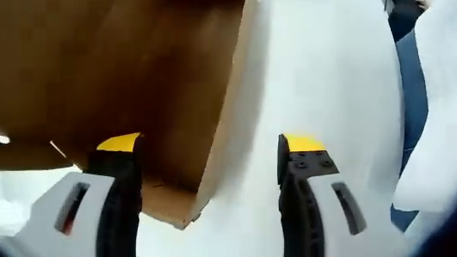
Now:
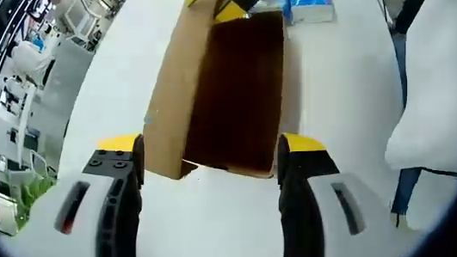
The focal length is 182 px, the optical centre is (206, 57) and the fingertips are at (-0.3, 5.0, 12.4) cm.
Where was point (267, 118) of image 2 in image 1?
[199, 111]
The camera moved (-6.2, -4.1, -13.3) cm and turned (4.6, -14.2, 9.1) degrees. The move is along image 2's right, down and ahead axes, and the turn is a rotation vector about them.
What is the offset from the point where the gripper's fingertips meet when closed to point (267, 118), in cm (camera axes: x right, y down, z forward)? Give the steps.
Same point in image 1: (199, 111)
Lens distortion: too large to triangulate
Estimated depth ≈ 31.7 cm
Right of the camera ≈ 11.5 cm
Down from the camera ≈ 11.4 cm
From the fingertips = (right, down, depth) - fingertips = (11.5, 11.4, 31.7) - (-0.3, 5.0, 12.4) = (11.8, 6.4, 19.3) cm
Between the fingers? no
